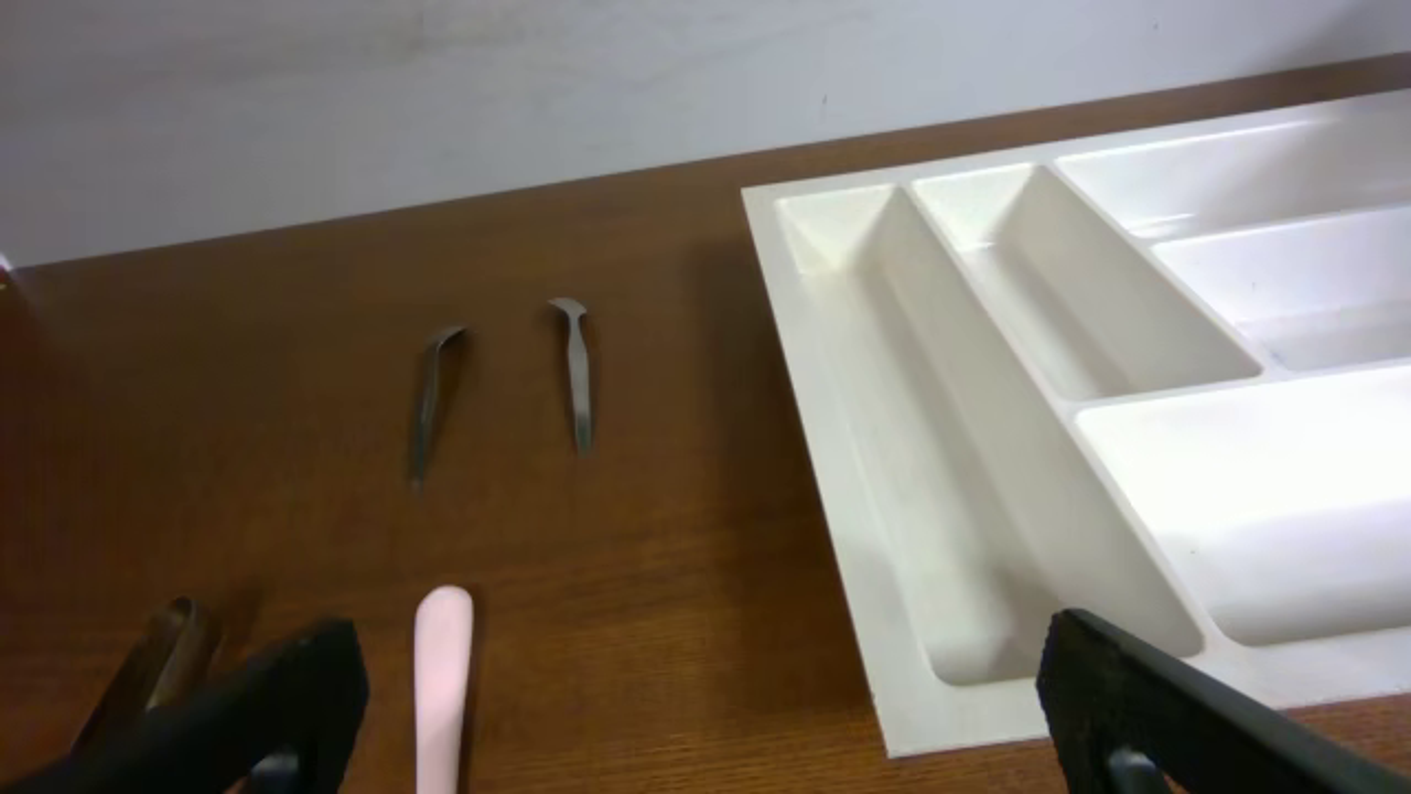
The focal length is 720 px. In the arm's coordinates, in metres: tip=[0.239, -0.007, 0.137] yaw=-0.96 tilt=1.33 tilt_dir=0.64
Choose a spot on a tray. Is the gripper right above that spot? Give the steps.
Tray: at (1094, 316)
Spot straight below the gripper: below the image
Offset right in the image ≈ 0.180 m
Offset up in the image ≈ 0.249 m
Image right, in the arm's axes = (cos(yaw), sin(yaw)) = (cos(-0.96), sin(-0.96)) = (0.574, -0.819)
Image up, in the arm's axes = (-sin(yaw), cos(yaw)) = (0.819, 0.574)
Move = offset right × image right + offset up × image up = 0.180 × (0.574, -0.819) + 0.249 × (0.819, 0.574) = (0.307, -0.004) m
Target = tip + move = (0.239, -0.007) + (0.307, -0.004) = (0.546, -0.011) m
Distance to move = √(0.307² + (-0.004)²) = 0.307 m
Lined up (within 0.02 m)? 0.307 ≥ 0.02, so no
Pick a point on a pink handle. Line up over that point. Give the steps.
Pink handle: at (444, 614)
Spot straight below the gripper: below the image
Offset right in the image ≈ -0.118 m
Offset up in the image ≈ 0.105 m
Image right, in the arm's axes = (cos(yaw), sin(yaw)) = (cos(-0.96), sin(-0.96)) = (0.574, -0.819)
Image up, in the arm's axes = (-sin(yaw), cos(yaw)) = (0.819, 0.574)
Move = offset right × image right + offset up × image up = -0.118 × (0.574, -0.819) + 0.105 × (0.819, 0.574) = (0.018, 0.157) m
Target = tip + move = (0.239, -0.007) + (0.018, 0.157) = (0.257, 0.150) m
Distance to move = √(0.018² + 0.157²) = 0.158 m
Lined up already (within 0.02 m)? 0.158 ≥ 0.02, so no
